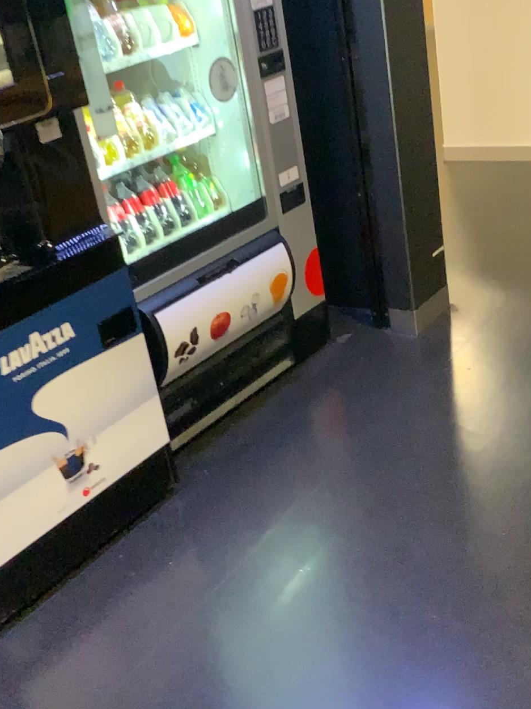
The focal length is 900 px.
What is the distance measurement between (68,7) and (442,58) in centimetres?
320

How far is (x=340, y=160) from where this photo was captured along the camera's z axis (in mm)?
3160

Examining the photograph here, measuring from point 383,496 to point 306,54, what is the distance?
5.15 feet

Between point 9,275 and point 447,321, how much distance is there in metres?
1.68

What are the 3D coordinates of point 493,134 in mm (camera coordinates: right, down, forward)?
(1240, -1192, 4904)

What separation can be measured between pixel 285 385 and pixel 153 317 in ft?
2.40

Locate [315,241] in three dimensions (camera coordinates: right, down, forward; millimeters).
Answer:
(171, -390, 3100)

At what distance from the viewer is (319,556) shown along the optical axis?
2168 millimetres

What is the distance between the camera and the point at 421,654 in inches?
72.6

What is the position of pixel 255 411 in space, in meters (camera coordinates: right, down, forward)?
(-0.03, 0.18, 2.89)

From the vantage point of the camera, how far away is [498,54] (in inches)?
183

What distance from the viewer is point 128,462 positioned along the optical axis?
2.34 metres

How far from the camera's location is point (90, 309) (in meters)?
2.17

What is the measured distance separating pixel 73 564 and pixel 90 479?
0.73ft

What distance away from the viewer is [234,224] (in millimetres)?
2731

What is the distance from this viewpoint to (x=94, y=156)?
7.91 ft

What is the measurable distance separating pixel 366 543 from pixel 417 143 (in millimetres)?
1415

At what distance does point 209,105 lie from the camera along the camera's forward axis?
9.23 feet
